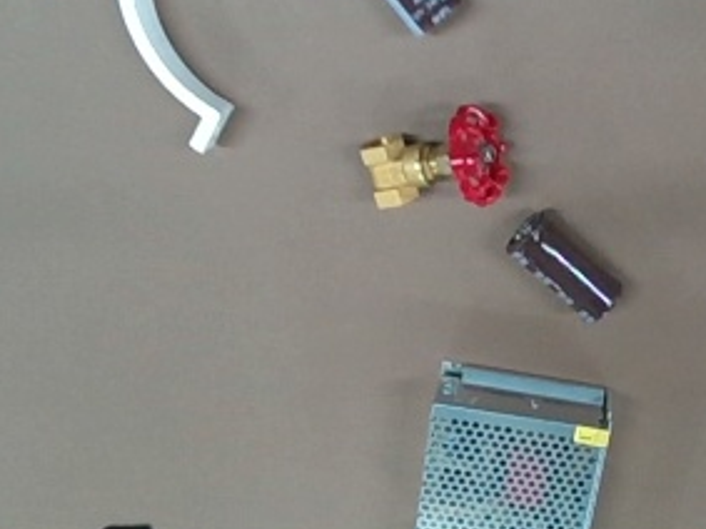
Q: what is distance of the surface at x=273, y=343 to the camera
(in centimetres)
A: About 58.5 cm.
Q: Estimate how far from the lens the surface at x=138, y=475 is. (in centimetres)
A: About 63.9 cm.
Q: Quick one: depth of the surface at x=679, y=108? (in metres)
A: About 0.485 m.
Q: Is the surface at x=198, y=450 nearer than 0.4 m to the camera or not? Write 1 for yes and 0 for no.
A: 0
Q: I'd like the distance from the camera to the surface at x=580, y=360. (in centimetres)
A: About 54.9 cm.
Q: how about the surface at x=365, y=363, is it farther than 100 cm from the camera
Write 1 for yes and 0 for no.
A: 0
